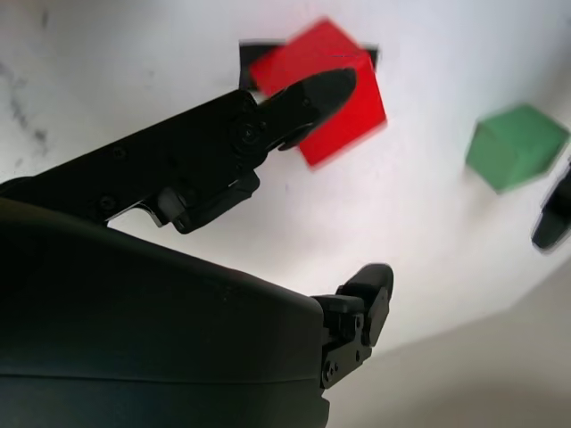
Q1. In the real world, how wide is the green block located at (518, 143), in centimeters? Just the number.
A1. 7

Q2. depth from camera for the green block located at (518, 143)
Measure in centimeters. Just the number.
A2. 27

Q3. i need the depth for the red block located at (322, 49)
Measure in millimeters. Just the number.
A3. 167

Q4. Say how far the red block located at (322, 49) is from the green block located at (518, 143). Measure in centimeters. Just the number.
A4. 19

